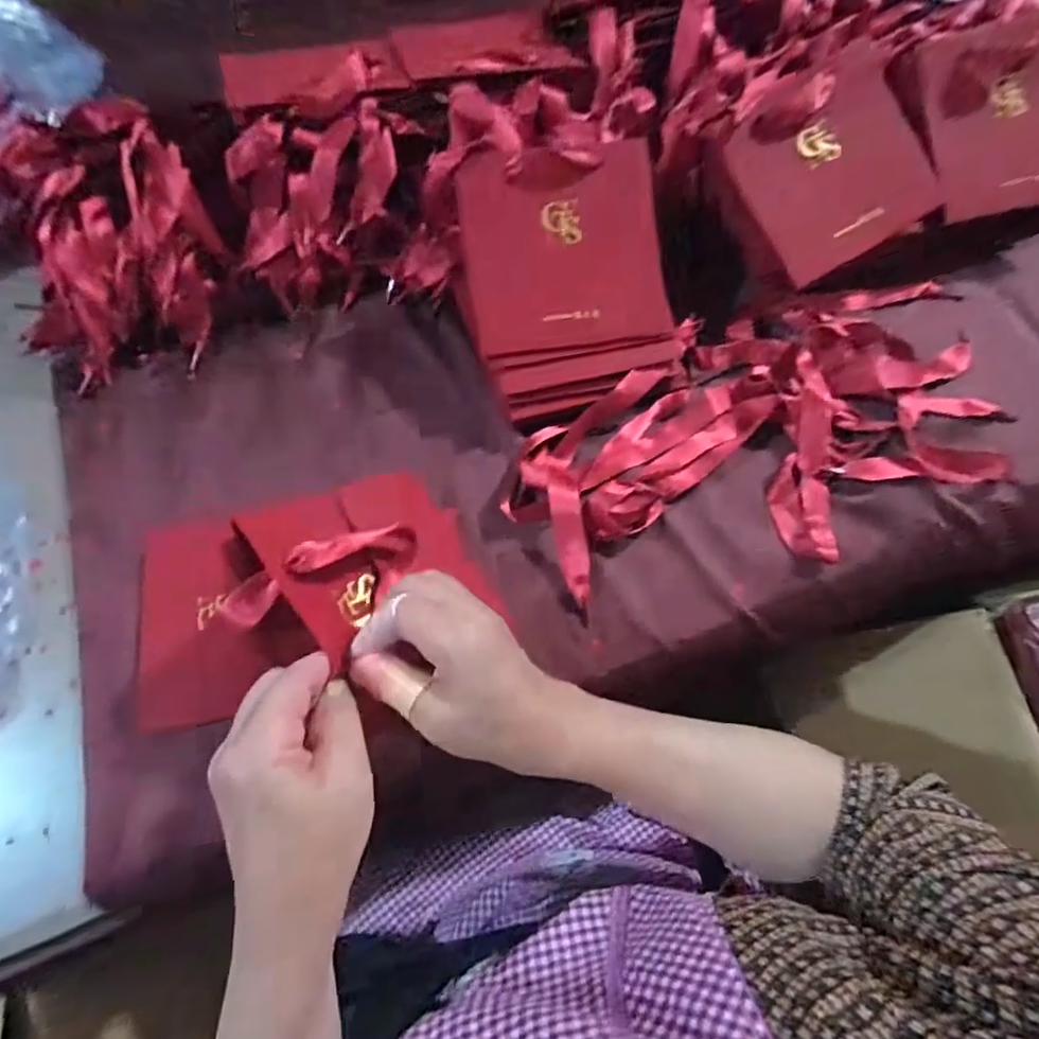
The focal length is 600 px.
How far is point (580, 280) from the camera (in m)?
0.430
